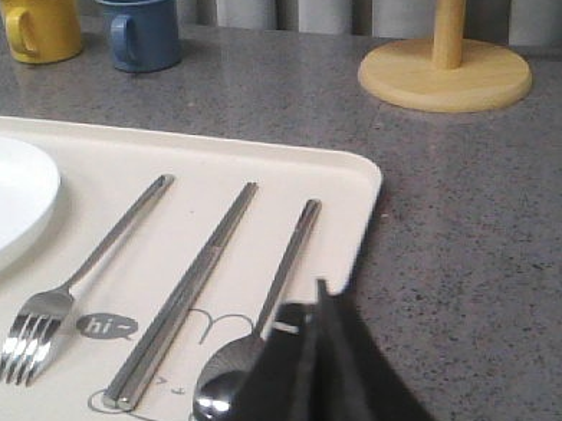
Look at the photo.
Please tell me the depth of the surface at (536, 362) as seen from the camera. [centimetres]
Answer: 33.1 cm
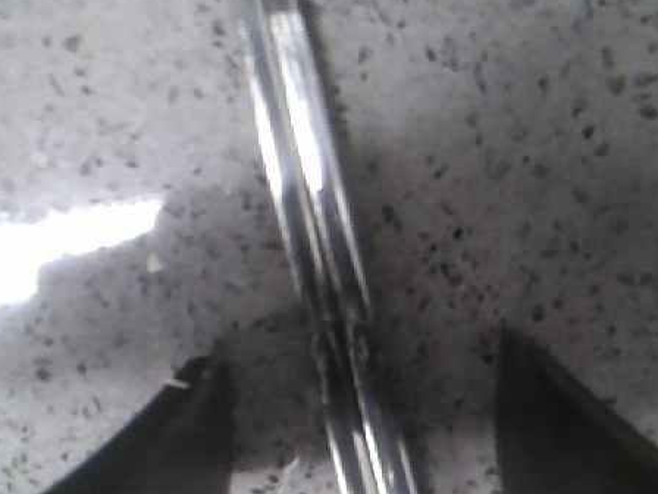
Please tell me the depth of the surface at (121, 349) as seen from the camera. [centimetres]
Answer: 12.4 cm
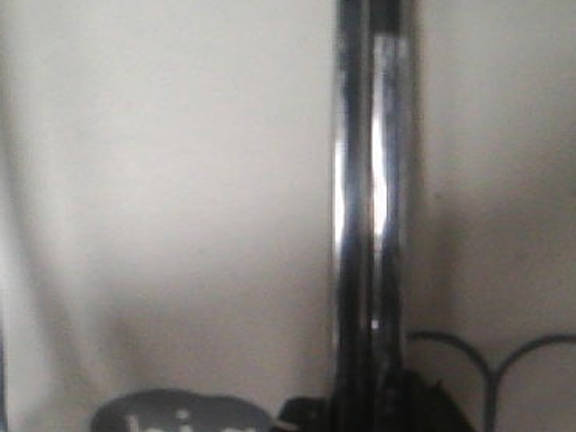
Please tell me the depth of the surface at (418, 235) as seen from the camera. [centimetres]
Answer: 11.4 cm
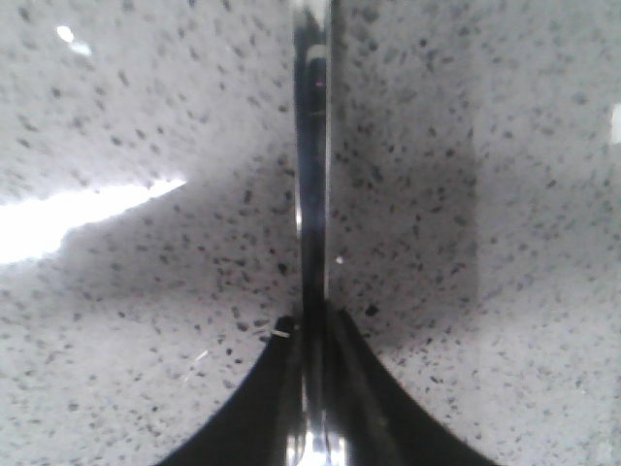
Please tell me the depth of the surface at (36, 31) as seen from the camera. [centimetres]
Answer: 9.8 cm
